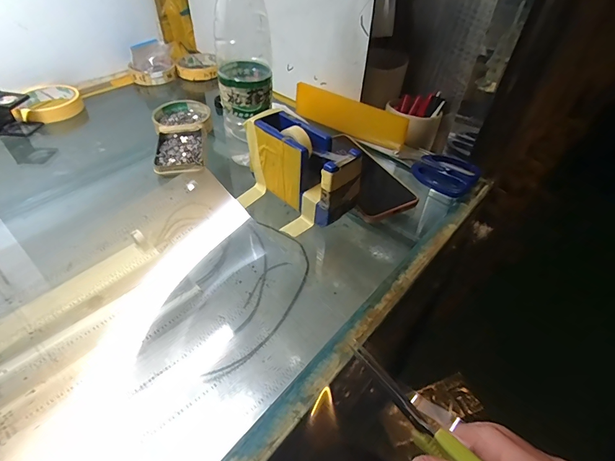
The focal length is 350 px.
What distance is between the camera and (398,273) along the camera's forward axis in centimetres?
34.9

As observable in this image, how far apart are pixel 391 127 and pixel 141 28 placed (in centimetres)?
52.0

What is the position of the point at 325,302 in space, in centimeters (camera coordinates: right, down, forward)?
(2.7, 10.6, 52.3)

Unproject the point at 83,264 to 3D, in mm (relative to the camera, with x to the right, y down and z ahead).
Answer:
(-364, 55, 577)

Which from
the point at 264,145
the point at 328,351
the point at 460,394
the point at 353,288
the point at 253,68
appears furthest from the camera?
the point at 460,394

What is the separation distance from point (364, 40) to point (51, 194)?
62.7cm

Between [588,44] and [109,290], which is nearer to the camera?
[109,290]

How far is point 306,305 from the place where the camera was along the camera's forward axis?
514 millimetres

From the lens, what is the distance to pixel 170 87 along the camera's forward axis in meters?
0.682

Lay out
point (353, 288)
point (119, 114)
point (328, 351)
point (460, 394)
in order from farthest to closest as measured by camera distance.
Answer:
1. point (460, 394)
2. point (119, 114)
3. point (353, 288)
4. point (328, 351)

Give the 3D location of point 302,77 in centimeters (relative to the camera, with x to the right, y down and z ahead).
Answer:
(-0.8, -25.3, 58.6)

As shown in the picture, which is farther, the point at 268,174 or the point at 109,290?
the point at 109,290

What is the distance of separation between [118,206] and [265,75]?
510 millimetres

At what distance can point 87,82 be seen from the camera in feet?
2.123

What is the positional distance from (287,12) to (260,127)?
268 millimetres

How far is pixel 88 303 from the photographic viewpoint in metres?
0.482

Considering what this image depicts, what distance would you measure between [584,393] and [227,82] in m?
1.365

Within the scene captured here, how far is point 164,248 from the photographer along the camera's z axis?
55.7cm

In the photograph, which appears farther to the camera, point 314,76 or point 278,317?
point 314,76

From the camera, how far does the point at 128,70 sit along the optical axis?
2.170ft

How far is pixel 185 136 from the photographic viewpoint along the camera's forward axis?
1.652ft

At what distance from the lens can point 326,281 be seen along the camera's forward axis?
1.804ft

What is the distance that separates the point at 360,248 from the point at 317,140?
0.273m
